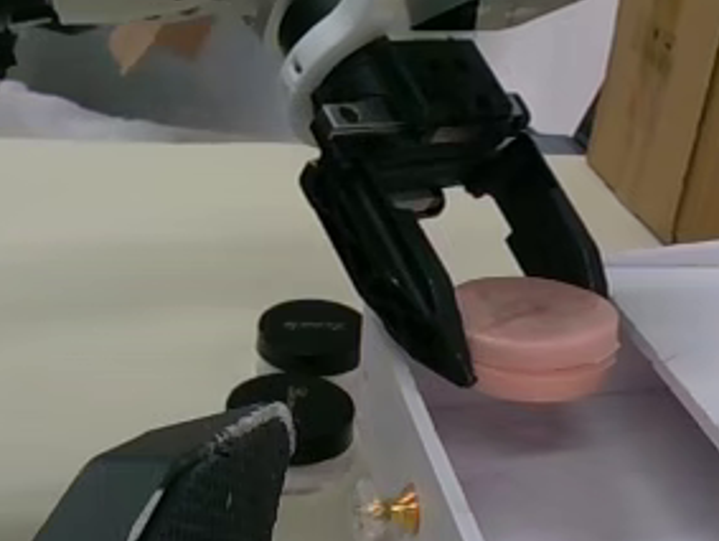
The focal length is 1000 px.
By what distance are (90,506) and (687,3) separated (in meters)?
0.61

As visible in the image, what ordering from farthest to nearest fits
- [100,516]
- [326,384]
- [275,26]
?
[326,384] > [275,26] > [100,516]

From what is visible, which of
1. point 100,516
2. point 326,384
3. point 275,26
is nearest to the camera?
point 100,516

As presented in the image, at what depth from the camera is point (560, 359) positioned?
275 millimetres

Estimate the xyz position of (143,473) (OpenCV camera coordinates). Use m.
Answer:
(-0.016, 0.015, 0.076)

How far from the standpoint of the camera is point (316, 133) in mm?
307

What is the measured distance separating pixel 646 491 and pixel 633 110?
431mm

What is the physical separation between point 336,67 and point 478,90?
0.05 meters

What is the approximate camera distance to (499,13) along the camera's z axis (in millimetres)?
263

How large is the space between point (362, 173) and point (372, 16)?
0.04 metres

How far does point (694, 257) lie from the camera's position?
342 mm

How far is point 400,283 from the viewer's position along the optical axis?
285mm

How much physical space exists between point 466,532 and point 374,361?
0.09m

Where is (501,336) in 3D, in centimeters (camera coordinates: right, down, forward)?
(4.0, 1.9, 27.9)

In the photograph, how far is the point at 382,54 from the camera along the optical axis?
1.002ft

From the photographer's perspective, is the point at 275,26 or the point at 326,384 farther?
the point at 326,384

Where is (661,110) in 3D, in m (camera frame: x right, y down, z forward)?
(0.198, -0.105, 0.643)

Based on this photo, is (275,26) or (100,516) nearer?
(100,516)

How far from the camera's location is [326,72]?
30.9cm

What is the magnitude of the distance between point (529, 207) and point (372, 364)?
74mm

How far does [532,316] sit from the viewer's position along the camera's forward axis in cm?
28.9

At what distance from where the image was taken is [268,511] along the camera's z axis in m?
0.10
